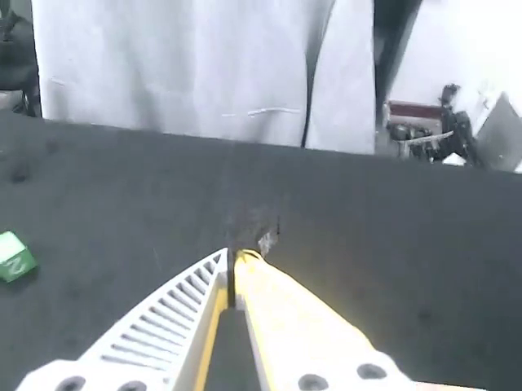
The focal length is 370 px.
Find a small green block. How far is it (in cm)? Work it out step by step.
Location: (15, 259)
Edge pixels: (18, 237), (18, 277)
Span in the image = 277 - 237 = 40 px
Actual span ~ 4.1 cm
Depth = focal length * actual span / span in the image = 370 * 4.1 / 40 = 37.9 cm
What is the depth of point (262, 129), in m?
0.732
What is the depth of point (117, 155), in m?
0.513
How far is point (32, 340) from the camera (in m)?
0.328
